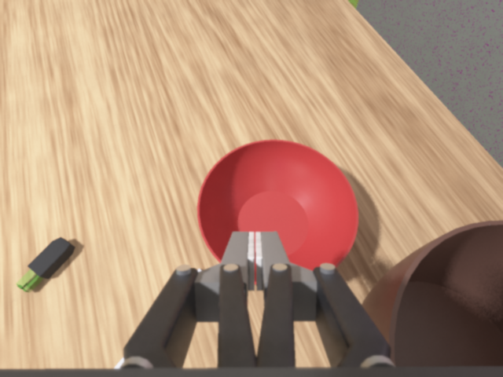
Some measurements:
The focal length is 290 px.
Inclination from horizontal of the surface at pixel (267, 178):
41 deg
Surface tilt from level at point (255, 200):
1 deg
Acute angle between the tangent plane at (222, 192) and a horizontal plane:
51 deg
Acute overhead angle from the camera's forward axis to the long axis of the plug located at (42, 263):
31 deg
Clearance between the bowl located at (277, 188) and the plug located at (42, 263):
5 in
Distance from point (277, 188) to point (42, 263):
8 in
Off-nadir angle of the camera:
27 deg
